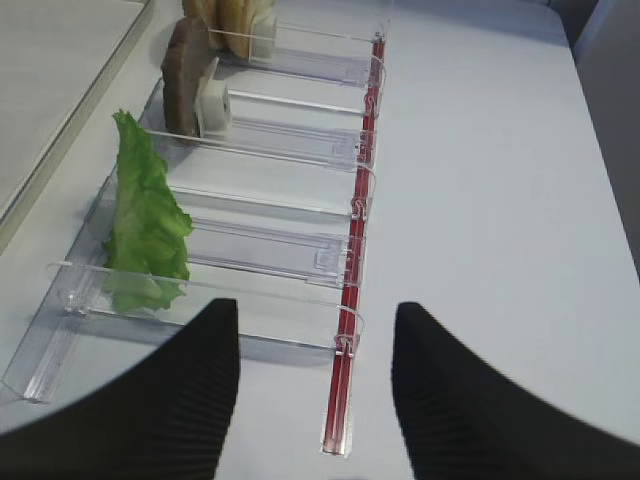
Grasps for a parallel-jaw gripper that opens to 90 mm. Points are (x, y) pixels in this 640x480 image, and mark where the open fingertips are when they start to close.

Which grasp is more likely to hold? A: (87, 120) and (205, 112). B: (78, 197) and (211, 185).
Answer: B

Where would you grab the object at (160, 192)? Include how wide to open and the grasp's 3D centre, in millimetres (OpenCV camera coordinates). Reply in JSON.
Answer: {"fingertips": [[109, 208], [185, 178]], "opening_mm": 44, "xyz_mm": [-97, -18, 273]}

